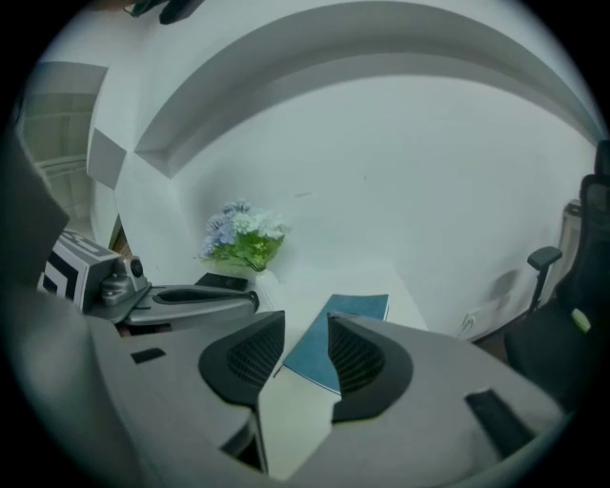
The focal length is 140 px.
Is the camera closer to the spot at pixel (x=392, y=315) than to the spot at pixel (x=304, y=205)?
Yes
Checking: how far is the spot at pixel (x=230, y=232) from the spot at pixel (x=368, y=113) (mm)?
437 mm
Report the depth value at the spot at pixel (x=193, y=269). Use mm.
545 mm
